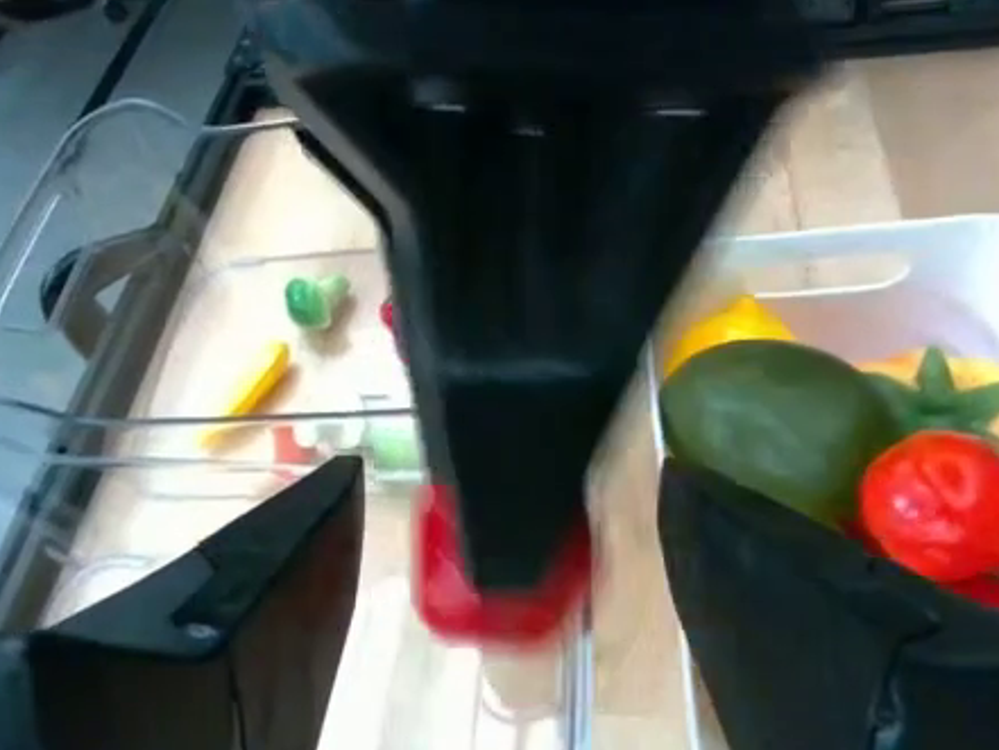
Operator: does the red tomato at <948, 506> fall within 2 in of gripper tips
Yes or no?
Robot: no
